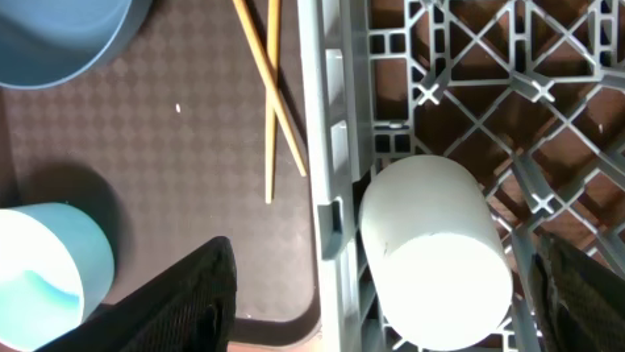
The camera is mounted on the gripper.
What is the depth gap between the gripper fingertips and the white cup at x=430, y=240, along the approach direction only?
6.9cm
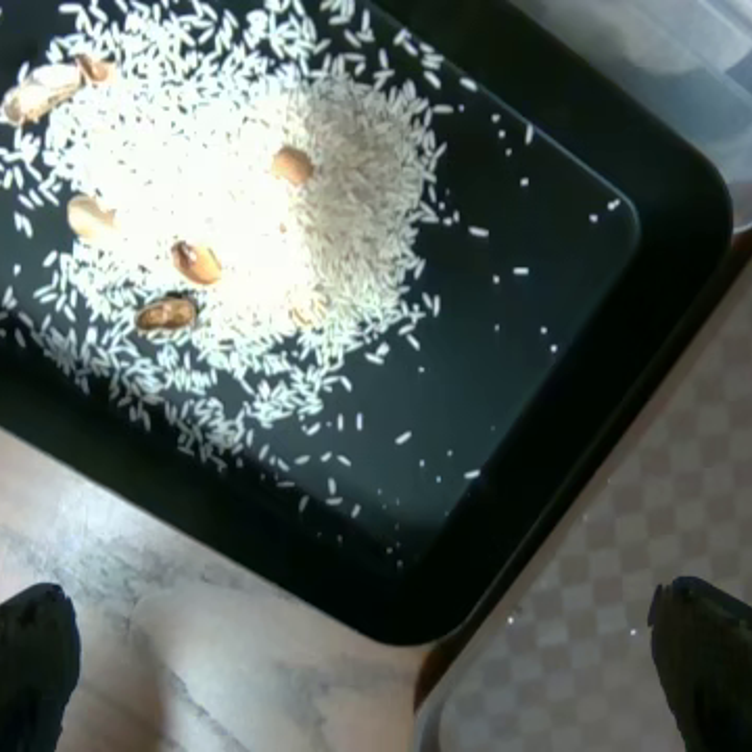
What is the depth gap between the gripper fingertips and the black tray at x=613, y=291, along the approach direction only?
16.7cm
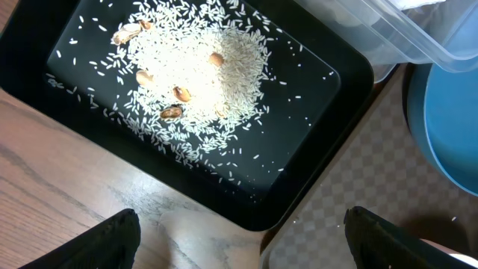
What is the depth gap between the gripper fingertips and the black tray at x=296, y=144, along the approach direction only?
15.4cm
